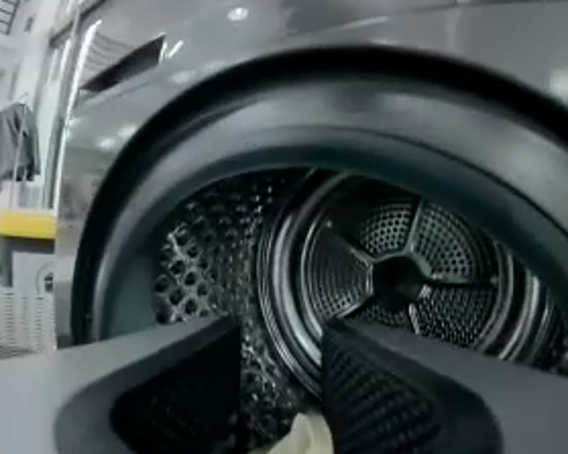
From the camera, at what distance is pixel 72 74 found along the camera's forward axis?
2.574 metres

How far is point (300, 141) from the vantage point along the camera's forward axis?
14.5cm

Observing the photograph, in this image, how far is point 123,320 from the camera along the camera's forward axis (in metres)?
0.273

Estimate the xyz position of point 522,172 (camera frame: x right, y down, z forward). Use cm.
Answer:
(8.7, -1.7, 9.5)

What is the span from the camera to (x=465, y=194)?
0.109m

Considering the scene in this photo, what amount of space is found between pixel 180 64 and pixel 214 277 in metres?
0.400

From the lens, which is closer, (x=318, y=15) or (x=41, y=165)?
(x=318, y=15)

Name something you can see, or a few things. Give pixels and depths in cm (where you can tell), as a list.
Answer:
- drum (422, 251): 53.6 cm
- open washing machine (495, 3)

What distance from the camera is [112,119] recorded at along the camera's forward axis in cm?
24.7

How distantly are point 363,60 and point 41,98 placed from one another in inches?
176.93

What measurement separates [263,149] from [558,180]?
134 mm

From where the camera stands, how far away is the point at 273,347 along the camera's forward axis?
2.116 feet

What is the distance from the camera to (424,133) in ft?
0.370

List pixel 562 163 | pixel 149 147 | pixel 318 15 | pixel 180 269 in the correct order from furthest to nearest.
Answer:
pixel 180 269, pixel 149 147, pixel 318 15, pixel 562 163

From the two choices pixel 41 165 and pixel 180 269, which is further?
pixel 41 165

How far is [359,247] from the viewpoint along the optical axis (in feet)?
1.944

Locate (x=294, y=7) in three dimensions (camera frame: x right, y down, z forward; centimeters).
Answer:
(0.6, -12.4, 14.7)

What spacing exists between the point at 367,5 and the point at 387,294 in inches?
20.69
